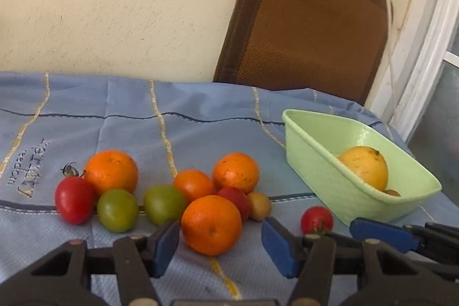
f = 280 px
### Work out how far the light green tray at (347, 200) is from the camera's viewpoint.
Approx. 22cm

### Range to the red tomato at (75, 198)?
Approx. 15cm

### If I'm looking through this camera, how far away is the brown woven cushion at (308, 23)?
Approx. 41cm

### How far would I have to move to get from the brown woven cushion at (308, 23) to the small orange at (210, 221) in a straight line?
Approx. 39cm

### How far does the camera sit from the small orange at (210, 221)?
Approx. 16cm

